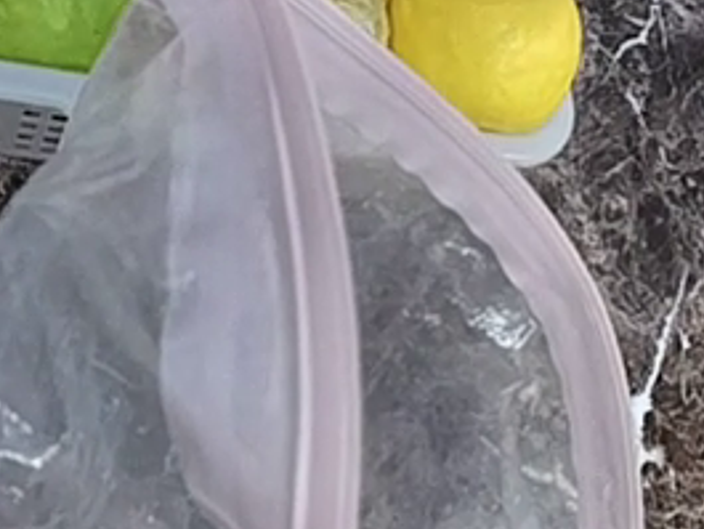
Please report the distance between the lens and the surface at [317, 463].
The scene depth at the surface at [317, 463] is 9.7cm.
Need depth of the surface at [54, 27] from the camera.
The range from the camera to the surface at [54, 27] is 28.1cm.
Find the depth of the surface at [599, 243].
Relative to the camera, the surface at [599, 243] sits at a depth of 48.7cm.
Tell me the distance between the surface at [54, 27] and the surface at [599, 243].
The surface at [54, 27] and the surface at [599, 243] sit about 31.8cm from each other.
Tell me the distance between the camera and the surface at [615, 9].
From the look of it, the surface at [615, 9] is 59.2cm from the camera.
From the camera's point of view, which is nearer: the surface at [684, 147] or the surface at [296, 126]?
Of the surface at [684, 147] and the surface at [296, 126], the one in front from the camera's view is the surface at [296, 126].
